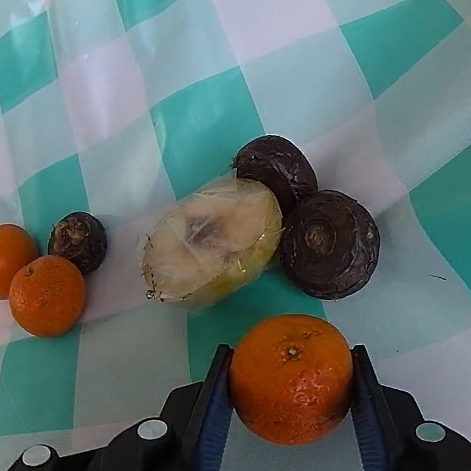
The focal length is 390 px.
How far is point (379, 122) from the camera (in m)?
0.154
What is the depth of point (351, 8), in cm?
17.6
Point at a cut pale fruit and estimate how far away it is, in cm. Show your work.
Position in the image: (215, 243)
Edges: (147, 282), (278, 203)
Size in pixels = sqrt((278 - 147)**2 + (282 - 203)**2) = 153 px
Real size ~ 5.9 cm
Distance from the camera = focal length * real size / size in pixels = 390 * 5.9 / 153 = 15.0 cm
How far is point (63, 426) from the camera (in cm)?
13.6
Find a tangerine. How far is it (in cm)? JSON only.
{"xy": [289, 374], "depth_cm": 9.8}
